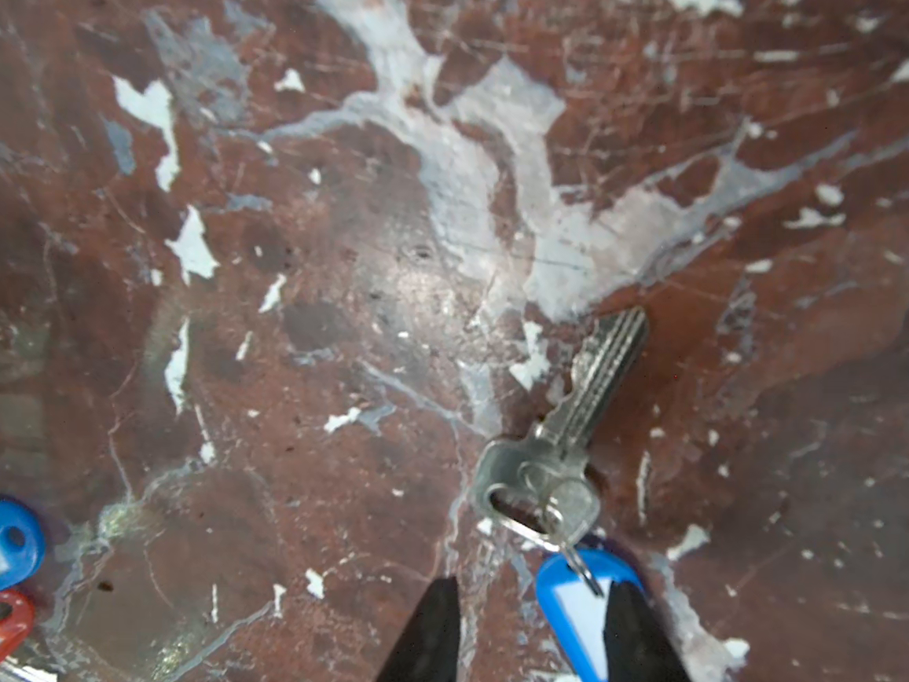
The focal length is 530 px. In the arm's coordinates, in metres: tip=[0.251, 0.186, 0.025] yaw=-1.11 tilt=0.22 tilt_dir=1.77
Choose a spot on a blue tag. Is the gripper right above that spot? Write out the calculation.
Blue tag: at (573, 606)
Going straight down, the gripper lands at: (536, 532)
Offset right in the image ≈ 0.009 m
Offset up in the image ≈ -0.017 m
Image right, in the arm's axes = (cos(yaw), sin(yaw)) = (cos(-1.11), sin(-1.11)) = (0.445, -0.896)
Image up, in the arm's axes = (-sin(yaw), cos(yaw)) = (0.896, 0.445)
Move = offset right × image right + offset up × image up = 0.009 × (0.445, -0.896) + (-0.017) × (0.896, 0.445) = (-0.011, -0.016) m
New position = tip + move = (0.251, 0.186) + (-0.011, -0.016) = (0.240, 0.170) m
Distance to move = √((-0.011)² + (-0.016)²) = 0.019 m
Lined up (within 0.02 m)? 0.019 < 0.02, so yes
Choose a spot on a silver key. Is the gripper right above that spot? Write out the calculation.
Silver key: at (563, 426)
Going straight down, the gripper lands at: (536, 532)
Offset right in the image ≈ 0.005 m
Offset up in the image ≈ 0.026 m
Image right, in the arm's axes = (cos(yaw), sin(yaw)) = (cos(-1.11), sin(-1.11)) = (0.445, -0.896)
Image up, in the arm's axes = (-sin(yaw), cos(yaw)) = (0.896, 0.445)
Move = offset right × image right + offset up × image up = 0.005 × (0.445, -0.896) + 0.026 × (0.896, 0.445) = (0.026, 0.007) m
New position = tip + move = (0.251, 0.186) + (0.026, 0.007) = (0.277, 0.193) m
Distance to move = √(0.026² + 0.007²) = 0.027 m
Lined up (within 0.02 m)? 0.027 ≥ 0.02, so no
